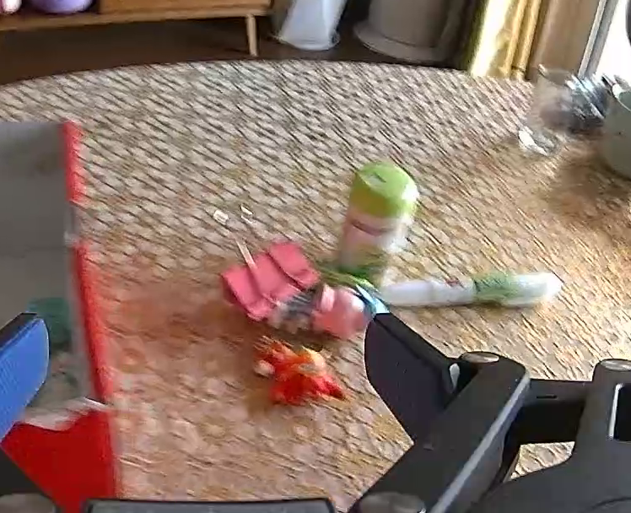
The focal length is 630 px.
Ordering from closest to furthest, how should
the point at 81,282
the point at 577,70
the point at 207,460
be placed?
1. the point at 81,282
2. the point at 207,460
3. the point at 577,70

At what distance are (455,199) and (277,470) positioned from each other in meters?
0.303

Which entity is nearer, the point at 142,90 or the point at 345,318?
the point at 345,318

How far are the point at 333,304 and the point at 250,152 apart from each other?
214 mm

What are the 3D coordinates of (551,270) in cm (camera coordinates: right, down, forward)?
(18.8, 1.5, 48.1)

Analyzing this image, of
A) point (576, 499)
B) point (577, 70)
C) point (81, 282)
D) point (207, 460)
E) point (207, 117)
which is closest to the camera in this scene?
point (576, 499)

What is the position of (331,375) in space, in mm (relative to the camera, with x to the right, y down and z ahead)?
(11, 70, 370)

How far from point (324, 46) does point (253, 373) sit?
1.681m

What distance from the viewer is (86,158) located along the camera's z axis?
19.57 inches

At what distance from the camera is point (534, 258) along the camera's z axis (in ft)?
1.602

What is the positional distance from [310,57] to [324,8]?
0.510 ft

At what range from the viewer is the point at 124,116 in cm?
55.6

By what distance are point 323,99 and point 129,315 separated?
1.137 ft

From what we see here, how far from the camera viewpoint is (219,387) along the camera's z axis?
352 millimetres

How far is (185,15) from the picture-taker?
1.615m

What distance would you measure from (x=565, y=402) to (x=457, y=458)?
0.090 feet

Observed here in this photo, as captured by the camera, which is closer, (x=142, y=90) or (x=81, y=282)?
(x=81, y=282)

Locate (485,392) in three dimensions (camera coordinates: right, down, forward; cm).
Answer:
(2.6, 2.1, 9.1)

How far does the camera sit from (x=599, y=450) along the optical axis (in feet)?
0.243

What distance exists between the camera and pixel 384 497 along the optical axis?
0.068m

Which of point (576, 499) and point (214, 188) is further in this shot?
point (214, 188)

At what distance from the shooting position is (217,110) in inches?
23.00

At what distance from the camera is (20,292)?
364 mm
